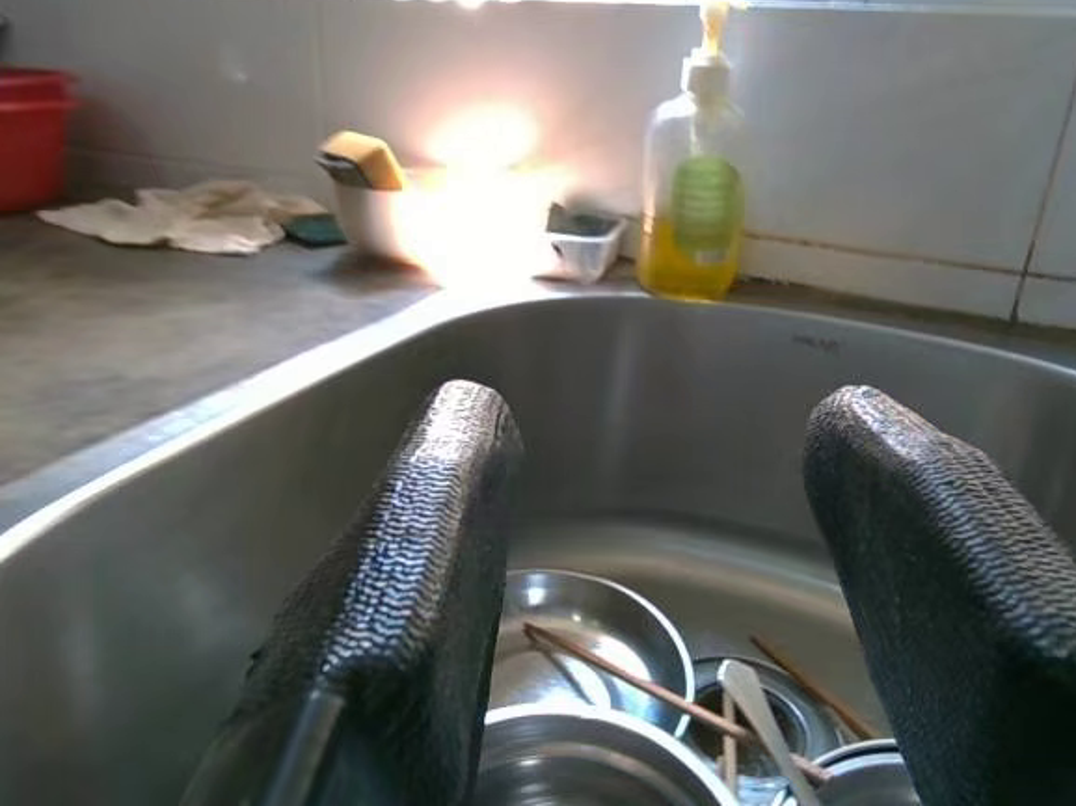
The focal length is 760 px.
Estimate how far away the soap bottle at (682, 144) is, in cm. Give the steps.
Physical span ~ 6.5 cm
Opposite edges: (646, 142), (742, 149)
Span in pixels = sqrt((742 - 646)**2 + (149 - 142)**2) = 96 px
Distance from the camera = focal length * physical span / span in pixels = 760 * 6.5 / 96 = 51.5 cm
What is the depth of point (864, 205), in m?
0.525
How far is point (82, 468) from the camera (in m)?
0.266
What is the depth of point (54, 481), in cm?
25.6
